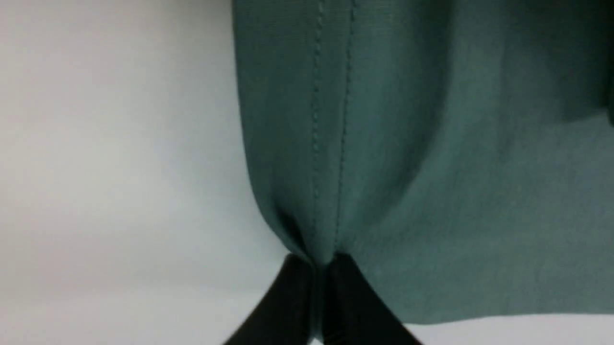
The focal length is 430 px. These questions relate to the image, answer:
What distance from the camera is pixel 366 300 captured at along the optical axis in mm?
90

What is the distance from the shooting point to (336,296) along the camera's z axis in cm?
9.2

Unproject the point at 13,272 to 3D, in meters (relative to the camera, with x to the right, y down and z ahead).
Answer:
(-0.112, 0.036, 0.165)

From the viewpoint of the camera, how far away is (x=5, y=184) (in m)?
0.147

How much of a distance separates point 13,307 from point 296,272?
0.454 ft

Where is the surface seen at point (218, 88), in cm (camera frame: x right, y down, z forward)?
(-2.8, -2.8, 13.5)

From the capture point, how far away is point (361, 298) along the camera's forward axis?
3.57 inches

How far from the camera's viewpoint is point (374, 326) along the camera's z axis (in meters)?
0.080

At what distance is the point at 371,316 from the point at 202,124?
3.37 inches

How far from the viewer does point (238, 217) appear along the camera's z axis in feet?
0.513

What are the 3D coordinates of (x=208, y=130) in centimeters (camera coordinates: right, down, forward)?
(-3.3, -1.6, 14.1)

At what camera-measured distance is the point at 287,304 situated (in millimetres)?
88

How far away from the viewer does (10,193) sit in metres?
0.149

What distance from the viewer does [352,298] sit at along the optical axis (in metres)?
0.090
